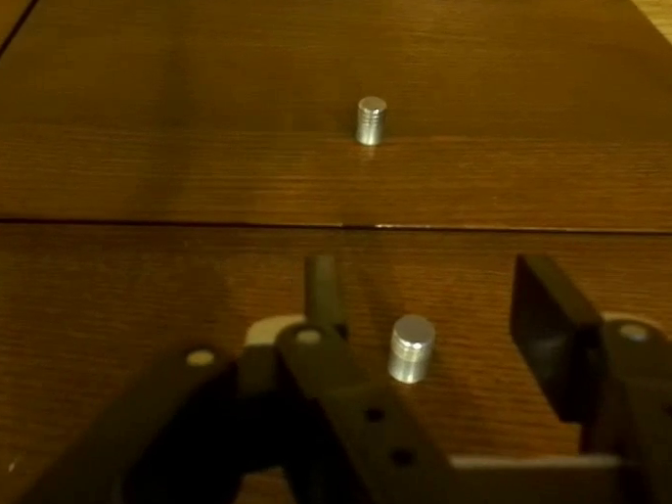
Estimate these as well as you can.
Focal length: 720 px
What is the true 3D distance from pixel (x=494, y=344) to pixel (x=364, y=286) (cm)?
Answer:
Somewhere around 4.4 centimeters.
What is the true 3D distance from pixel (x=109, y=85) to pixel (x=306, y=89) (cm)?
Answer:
Somewhere around 9.0 centimeters.
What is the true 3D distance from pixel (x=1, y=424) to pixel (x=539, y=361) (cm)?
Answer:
Somewhere around 13.4 centimeters.
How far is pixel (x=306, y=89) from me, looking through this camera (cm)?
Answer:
Roughly 32.7 centimeters.
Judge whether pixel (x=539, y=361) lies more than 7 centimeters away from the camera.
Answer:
Yep.
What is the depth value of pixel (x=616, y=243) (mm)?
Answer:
Estimated at 257 millimeters.
